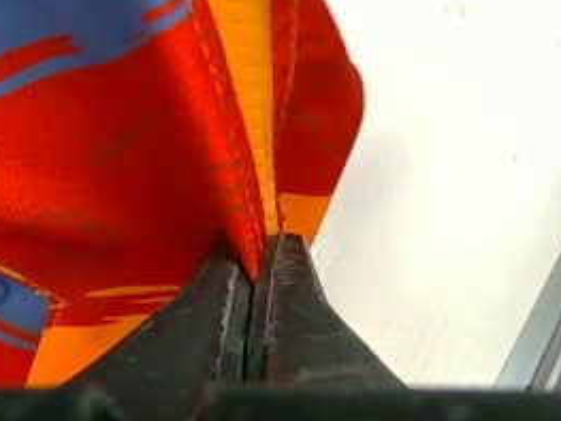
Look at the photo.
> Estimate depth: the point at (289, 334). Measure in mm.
About 98 millimetres.
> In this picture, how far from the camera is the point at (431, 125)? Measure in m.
About 0.333 metres.
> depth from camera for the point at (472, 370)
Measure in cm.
About 32.1 centimetres.
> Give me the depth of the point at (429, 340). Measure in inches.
About 12.4 inches.
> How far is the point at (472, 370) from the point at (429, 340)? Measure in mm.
About 23 millimetres.
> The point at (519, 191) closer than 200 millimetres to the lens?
Nope.
